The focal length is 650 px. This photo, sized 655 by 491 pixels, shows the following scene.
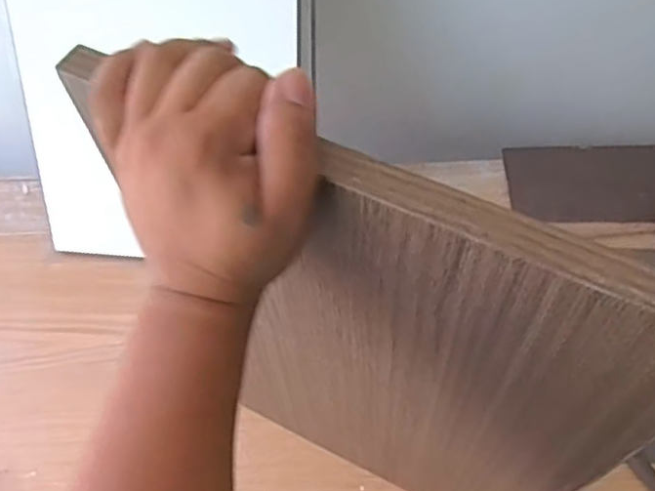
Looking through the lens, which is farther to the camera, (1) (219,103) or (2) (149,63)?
(2) (149,63)

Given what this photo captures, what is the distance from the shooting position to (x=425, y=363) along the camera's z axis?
1.330ft

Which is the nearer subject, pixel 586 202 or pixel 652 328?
pixel 652 328

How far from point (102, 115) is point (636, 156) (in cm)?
86.4

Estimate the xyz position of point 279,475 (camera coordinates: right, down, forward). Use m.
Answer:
(-0.054, 0.266, 0.747)

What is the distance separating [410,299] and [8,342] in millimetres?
677

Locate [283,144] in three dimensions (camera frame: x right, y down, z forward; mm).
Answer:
(-18, -42, 275)

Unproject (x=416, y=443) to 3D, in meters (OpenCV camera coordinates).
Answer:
(0.079, 0.175, 0.568)

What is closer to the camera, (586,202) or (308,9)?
(308,9)

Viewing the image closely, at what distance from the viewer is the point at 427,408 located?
0.47m

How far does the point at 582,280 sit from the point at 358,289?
13.7cm

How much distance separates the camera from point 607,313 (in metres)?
0.27

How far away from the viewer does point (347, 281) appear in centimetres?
36.5

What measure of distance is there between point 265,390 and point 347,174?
52.8 centimetres

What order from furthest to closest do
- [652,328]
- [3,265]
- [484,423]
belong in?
[3,265] → [484,423] → [652,328]

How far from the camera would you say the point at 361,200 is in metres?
0.29

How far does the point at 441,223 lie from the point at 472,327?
0.279ft

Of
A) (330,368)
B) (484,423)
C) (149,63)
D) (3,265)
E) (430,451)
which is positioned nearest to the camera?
(149,63)

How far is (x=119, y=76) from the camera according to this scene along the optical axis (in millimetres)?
307

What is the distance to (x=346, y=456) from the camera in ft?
2.39

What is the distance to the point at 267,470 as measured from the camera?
0.75 metres

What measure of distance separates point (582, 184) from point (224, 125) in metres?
0.78

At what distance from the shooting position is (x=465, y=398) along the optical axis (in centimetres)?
41.9
